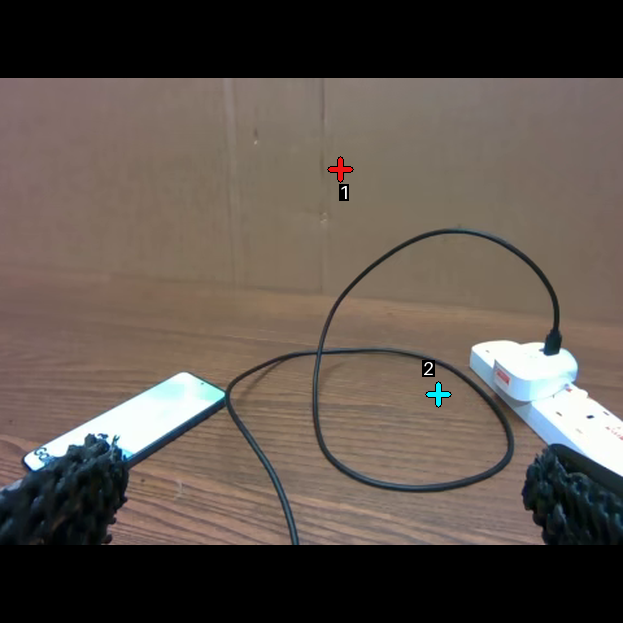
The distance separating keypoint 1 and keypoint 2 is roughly 13 in.
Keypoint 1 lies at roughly 23 in from the camera.
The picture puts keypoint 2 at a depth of 17 in.
